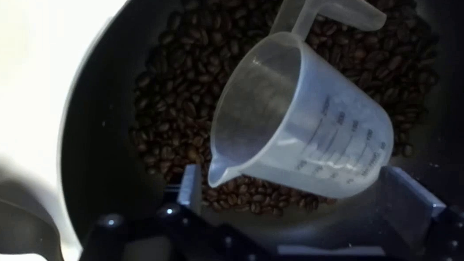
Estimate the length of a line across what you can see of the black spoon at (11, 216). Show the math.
Actual size: about 4.9 cm
Edge pixels: (1, 254), (19, 188)
Size in pixels = sqrt((19 - 1)^2 + (254 - 188)^2) = 68 px
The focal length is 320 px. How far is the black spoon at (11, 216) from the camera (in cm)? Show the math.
Distance = focal length * actual size / size in pixels = 320 * 4.9 / 68 = 23.1 cm
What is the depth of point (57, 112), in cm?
22.5
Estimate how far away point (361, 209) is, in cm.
26.3
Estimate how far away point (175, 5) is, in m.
0.18
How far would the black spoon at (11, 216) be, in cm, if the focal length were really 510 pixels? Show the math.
Distance = focal length * actual size / size in pixels = 510 * 4.9 / 68 = 36.8 cm
